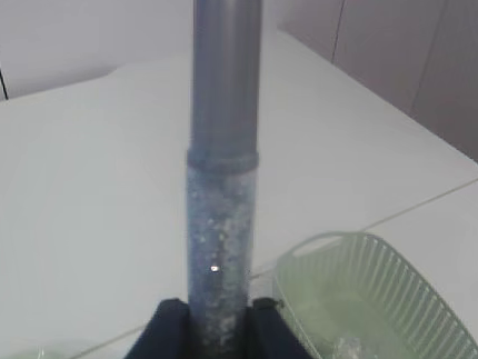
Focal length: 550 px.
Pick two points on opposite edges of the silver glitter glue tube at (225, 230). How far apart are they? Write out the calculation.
Physical size ≈ 1.2 cm
Endpoints: (188, 229), (251, 232)
Apparent size = √((251 - 188)² + (232 - 229)²) = 63 px
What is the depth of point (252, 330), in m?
0.103
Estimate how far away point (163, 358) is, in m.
0.091
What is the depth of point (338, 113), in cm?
100.2
